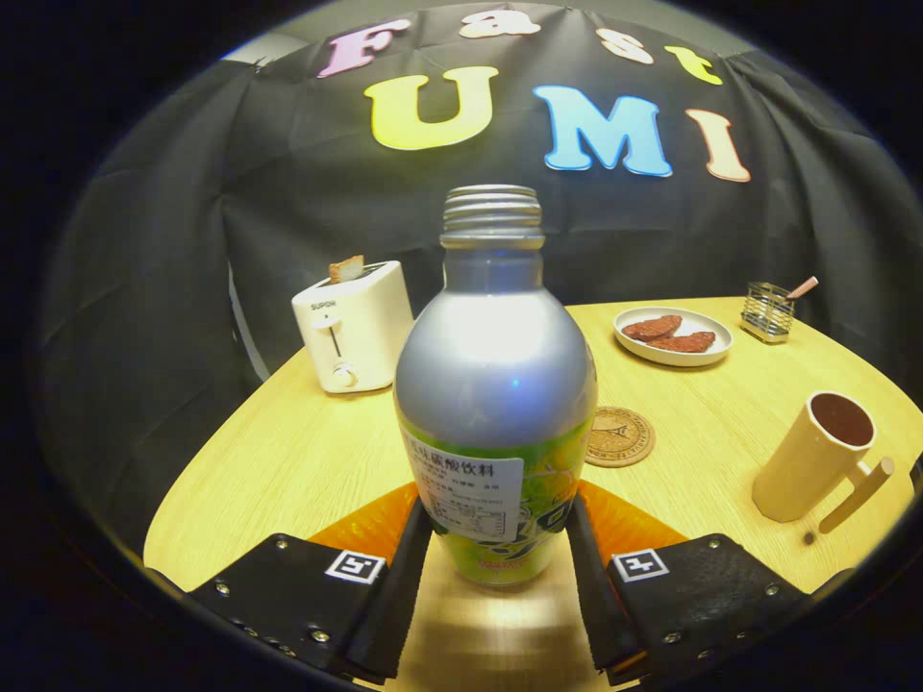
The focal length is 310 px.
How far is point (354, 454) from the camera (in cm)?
29.1
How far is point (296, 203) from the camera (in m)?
0.545
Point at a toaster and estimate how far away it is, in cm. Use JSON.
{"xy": [354, 327], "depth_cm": 34.5}
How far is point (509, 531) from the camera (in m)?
0.093
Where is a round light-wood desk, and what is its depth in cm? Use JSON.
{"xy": [280, 471], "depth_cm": 26.4}
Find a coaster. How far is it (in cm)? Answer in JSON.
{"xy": [618, 436], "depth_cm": 27.7}
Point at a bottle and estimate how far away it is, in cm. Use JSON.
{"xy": [496, 384], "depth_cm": 7.2}
